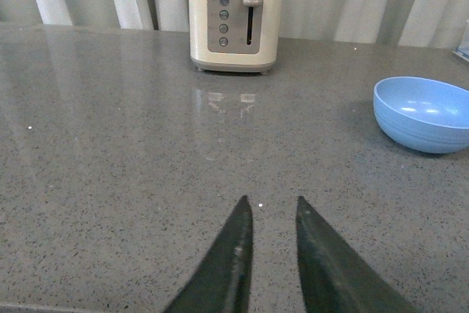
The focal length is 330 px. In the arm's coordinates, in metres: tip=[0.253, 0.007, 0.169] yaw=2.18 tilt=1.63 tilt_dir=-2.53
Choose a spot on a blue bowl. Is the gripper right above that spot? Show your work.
Blue bowl: pixel (434, 113)
Spot straight below the gripper: below the picture
Gap right in the picture: about 0.269 m
Gap up in the picture: about 0.342 m
Picture right, in the arm's axes = (cos(yaw), sin(yaw)) = (cos(2.18), sin(2.18)) = (-0.572, 0.820)
Picture up, in the arm's axes = (-sin(yaw), cos(yaw)) = (-0.820, -0.572)
Move = gap right * picture right + gap up * picture up = 0.269 * (-0.572, 0.820) + 0.342 * (-0.820, -0.572) = (-0.434, 0.025) m
Goal = tip + move = (0.253, 0.007) + (-0.434, 0.025) = (-0.181, 0.032) m
Distance to move = sqrt((-0.434)^2 + 0.025^2) = 0.435 m
Lined up (within 0.02 m)? 0.435 >= 0.02, so no
